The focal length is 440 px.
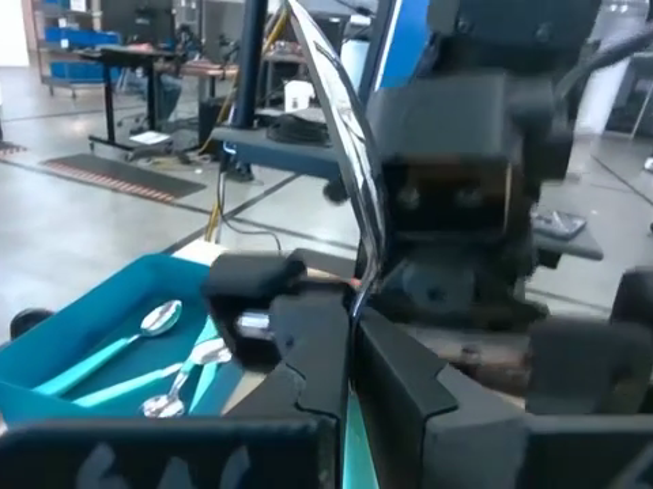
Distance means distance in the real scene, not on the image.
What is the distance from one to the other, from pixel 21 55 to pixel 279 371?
6.187m

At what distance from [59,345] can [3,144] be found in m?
4.747

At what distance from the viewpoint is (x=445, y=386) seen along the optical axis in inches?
2.62

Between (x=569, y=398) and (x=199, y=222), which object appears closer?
(x=569, y=398)

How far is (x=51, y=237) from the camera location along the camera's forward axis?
103.11 inches

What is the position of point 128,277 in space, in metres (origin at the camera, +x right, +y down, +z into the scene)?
(-0.243, 0.041, 0.529)

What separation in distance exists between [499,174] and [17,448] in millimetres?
125

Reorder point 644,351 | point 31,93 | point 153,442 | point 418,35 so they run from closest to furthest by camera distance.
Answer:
point 153,442 < point 644,351 < point 418,35 < point 31,93

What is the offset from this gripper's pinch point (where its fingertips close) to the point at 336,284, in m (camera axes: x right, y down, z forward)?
(-0.003, -0.005, 0.056)

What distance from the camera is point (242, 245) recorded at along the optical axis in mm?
2888

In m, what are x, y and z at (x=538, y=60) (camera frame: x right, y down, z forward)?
(0.079, -0.069, 0.168)

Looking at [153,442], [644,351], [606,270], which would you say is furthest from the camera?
[606,270]

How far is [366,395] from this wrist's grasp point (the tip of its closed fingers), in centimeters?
2.3

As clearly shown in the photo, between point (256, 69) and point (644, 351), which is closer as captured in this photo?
point (644, 351)

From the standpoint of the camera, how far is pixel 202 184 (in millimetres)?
3853

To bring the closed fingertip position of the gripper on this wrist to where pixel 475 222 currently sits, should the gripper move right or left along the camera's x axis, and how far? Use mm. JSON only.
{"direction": "right", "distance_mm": 43}

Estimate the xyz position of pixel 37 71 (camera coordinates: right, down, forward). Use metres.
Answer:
(-3.469, -2.080, 5.128)

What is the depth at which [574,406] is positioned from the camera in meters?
0.124

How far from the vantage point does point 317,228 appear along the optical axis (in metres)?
3.266

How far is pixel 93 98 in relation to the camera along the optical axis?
5.582 meters

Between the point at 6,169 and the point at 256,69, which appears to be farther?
the point at 6,169

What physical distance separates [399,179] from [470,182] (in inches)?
0.83

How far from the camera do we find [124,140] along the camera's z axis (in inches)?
174.45

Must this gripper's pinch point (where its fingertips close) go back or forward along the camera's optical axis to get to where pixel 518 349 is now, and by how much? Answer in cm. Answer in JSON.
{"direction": "forward", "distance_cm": 2.9}

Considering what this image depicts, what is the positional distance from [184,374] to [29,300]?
6.633 feet

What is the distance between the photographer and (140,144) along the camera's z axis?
4.347 meters

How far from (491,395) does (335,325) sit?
0.119 ft
